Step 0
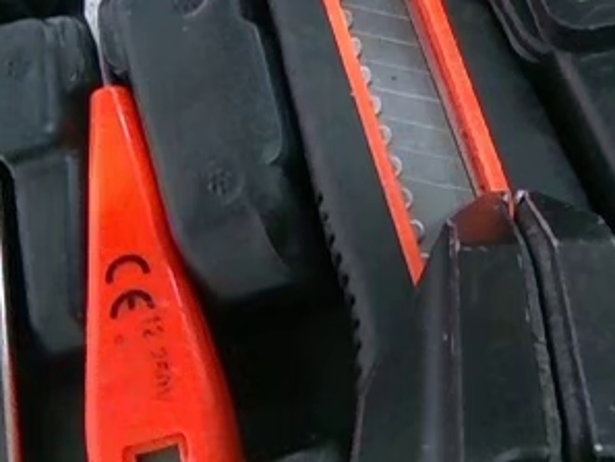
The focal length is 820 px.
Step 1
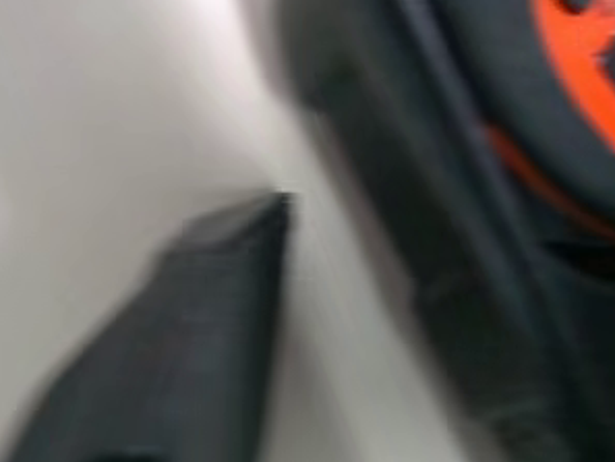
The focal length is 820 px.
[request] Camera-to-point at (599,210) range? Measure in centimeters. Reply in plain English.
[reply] The point at (599,210) has a depth from the camera of 9.4 centimetres.
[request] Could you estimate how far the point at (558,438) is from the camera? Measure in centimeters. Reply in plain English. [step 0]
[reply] Looking through the camera, the point at (558,438) is about 5.9 centimetres away.
